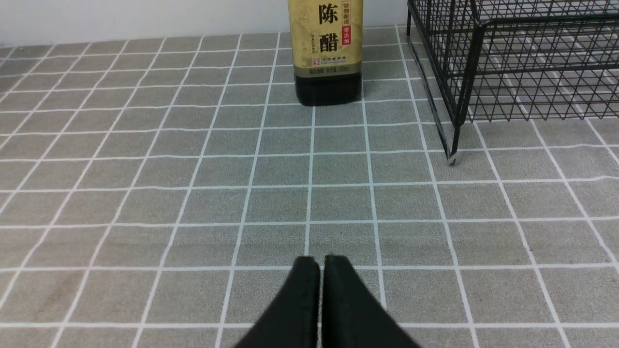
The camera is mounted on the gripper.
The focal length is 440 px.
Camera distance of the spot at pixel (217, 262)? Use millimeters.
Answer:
around 291mm
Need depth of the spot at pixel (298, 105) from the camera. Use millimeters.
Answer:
around 426mm
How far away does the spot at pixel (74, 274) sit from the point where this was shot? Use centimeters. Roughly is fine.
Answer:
around 29cm
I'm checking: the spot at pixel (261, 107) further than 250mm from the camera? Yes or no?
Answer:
yes
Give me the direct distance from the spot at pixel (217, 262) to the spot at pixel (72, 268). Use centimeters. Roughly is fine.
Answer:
around 10cm
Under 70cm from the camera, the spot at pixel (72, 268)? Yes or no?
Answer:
yes
